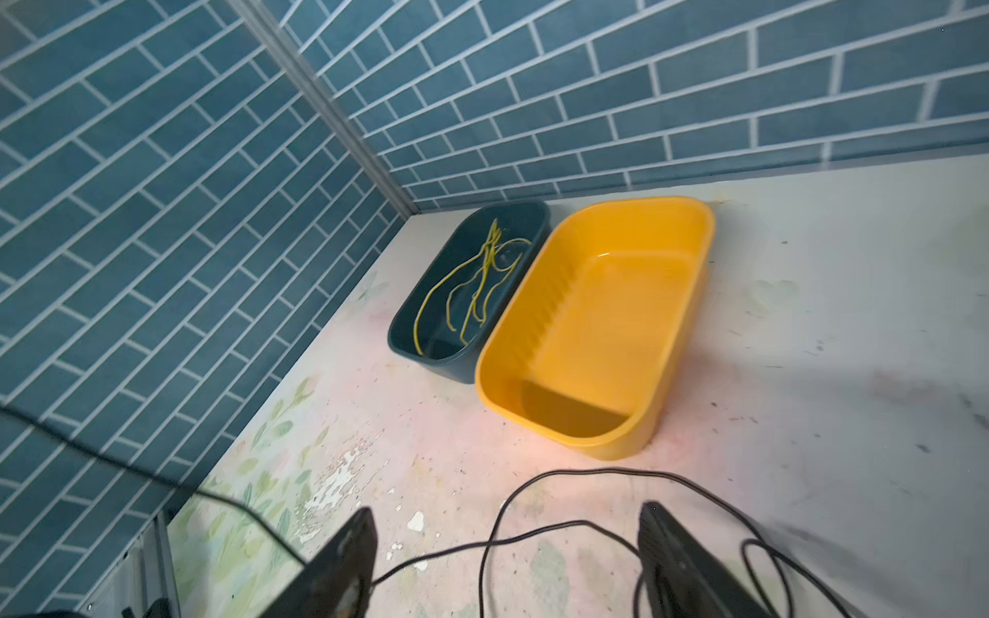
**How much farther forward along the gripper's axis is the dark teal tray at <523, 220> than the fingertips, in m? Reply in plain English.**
The along-axis distance from the fingertips to the dark teal tray at <523, 220> works out to 0.434 m.

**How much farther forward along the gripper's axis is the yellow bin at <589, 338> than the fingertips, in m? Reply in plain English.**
The along-axis distance from the fingertips to the yellow bin at <589, 338> works out to 0.257 m.

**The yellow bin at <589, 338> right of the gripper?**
Yep

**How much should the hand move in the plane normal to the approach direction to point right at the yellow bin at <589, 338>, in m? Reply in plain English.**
In the gripper's frame, pointing the fingers straight at the yellow bin at <589, 338> calls for a shift of 0.094 m right and 0.090 m down.

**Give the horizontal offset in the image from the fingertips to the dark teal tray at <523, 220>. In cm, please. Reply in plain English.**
The horizontal offset in the image from the tool tip to the dark teal tray at <523, 220> is 3.5 cm right.

